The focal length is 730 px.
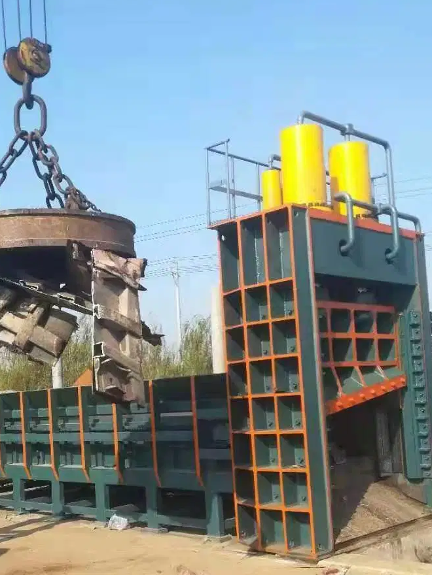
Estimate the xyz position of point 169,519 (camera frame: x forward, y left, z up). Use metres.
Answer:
(8.71, 0.57, -2.87)

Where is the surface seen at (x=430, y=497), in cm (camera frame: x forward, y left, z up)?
(874, -259, -254)

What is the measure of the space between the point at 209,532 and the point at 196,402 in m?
1.51

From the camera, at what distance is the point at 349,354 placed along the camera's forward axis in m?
8.24

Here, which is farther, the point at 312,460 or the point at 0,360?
the point at 0,360

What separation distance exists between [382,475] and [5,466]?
19.2ft

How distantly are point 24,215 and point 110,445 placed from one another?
14.4 feet

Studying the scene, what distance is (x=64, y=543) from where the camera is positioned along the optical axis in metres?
8.42

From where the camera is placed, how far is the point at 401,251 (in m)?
8.90

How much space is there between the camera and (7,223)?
6.19m

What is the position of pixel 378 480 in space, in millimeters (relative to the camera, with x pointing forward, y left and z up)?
(8954, -2009, -2399)

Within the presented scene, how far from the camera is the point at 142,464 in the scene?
911cm

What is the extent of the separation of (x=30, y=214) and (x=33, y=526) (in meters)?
5.33

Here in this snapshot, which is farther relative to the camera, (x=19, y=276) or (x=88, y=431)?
(x=88, y=431)

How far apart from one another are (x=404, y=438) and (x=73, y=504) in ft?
15.7

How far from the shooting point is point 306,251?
24.1 ft

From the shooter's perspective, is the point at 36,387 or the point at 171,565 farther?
the point at 36,387

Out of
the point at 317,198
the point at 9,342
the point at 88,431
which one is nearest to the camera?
the point at 9,342

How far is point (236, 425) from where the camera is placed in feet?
25.4

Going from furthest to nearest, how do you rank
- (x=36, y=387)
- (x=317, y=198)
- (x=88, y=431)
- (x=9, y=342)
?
(x=36, y=387), (x=88, y=431), (x=317, y=198), (x=9, y=342)

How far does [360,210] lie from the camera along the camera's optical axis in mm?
8916

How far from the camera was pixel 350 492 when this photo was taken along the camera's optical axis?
331 inches

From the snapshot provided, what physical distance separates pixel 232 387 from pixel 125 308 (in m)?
1.89
